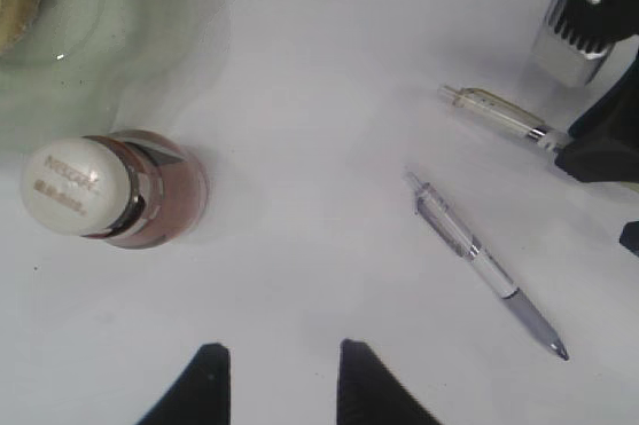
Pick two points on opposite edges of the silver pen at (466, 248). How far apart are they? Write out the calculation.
Physical span ≈ 14.8 cm
Opposite edges: (405, 177), (563, 359)
Span in pixels = √((563 - 405)² + (359 - 177)²) = 241 px
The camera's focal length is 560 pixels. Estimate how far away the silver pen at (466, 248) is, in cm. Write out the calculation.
Depth = focal length · physical span / span in pixels = 560 · 14.8 / 241 = 34.4 cm
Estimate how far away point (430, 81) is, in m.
0.339
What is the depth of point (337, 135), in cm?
34.1
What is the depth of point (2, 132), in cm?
30.3
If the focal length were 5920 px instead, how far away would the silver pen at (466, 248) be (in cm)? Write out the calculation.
Depth = focal length · physical span / span in pixels = 5920 · 14.8 / 241 = 363.6 cm
